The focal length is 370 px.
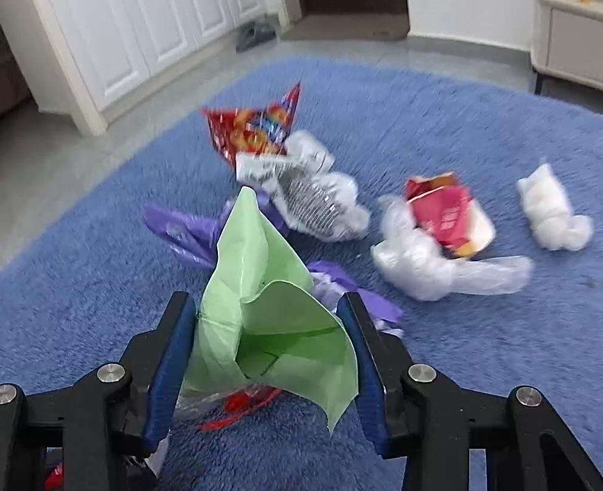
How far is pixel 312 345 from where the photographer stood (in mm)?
111

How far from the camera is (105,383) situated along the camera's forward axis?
0.237ft

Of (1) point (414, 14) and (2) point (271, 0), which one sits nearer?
(1) point (414, 14)

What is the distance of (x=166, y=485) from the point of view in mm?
151

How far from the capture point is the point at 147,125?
149.8 cm

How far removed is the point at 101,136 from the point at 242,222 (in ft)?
5.812

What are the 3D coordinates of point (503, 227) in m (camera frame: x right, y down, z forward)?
(0.135, -0.009, 0.223)

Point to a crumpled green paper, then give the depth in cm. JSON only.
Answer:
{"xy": [258, 308], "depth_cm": 10.5}

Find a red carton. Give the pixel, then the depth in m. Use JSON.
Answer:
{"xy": [445, 217], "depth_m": 0.205}

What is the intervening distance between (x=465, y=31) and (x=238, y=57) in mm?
1233

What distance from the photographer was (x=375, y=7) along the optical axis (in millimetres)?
1993

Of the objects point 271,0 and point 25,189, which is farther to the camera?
point 271,0

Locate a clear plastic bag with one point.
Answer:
(433,266)

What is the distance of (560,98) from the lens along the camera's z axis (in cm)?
108.0

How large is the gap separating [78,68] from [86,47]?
106 millimetres

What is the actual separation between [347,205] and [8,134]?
2.937 meters

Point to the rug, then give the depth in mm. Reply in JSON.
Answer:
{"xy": [560, 369], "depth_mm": 154}

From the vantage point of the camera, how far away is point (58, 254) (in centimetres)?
28.4

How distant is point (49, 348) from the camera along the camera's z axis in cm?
21.6

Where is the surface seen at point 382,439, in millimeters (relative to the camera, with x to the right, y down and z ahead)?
(19, 43, 74)

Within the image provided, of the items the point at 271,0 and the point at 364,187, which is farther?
the point at 271,0
